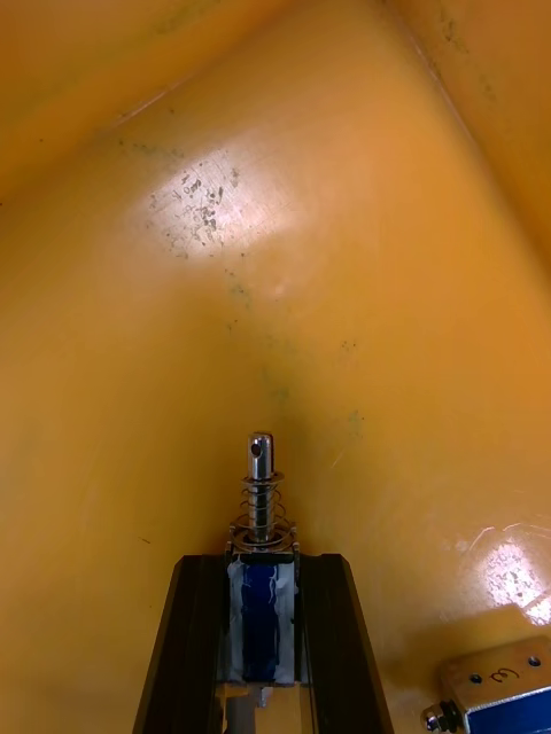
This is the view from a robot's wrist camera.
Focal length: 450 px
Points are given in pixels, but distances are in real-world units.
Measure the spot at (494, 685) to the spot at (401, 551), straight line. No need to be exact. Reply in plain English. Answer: approx 37 millimeters
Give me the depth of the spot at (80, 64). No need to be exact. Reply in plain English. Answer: Depth: 76 millimeters.
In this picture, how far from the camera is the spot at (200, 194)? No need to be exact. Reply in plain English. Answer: The spot at (200, 194) sits about 98 millimeters away.
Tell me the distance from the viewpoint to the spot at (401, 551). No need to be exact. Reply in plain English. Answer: 108 millimeters or so.
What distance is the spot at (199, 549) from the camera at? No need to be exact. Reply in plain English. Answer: Maybe 103 millimeters.
